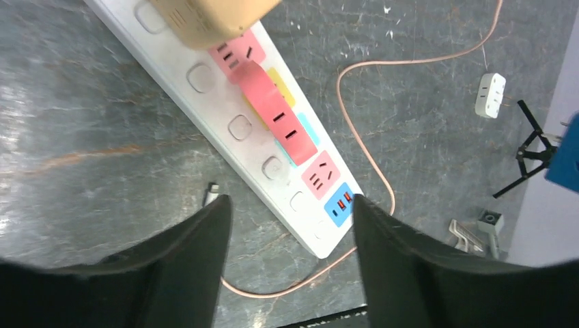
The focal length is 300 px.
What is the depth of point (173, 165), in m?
0.217
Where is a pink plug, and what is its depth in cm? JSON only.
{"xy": [276, 113], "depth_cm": 16.2}
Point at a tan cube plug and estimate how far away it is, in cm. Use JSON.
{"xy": [205, 17], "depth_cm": 13.1}
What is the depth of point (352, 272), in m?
0.363
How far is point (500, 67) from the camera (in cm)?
48.4
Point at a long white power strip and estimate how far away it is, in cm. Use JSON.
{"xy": [205, 89], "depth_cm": 18.9}
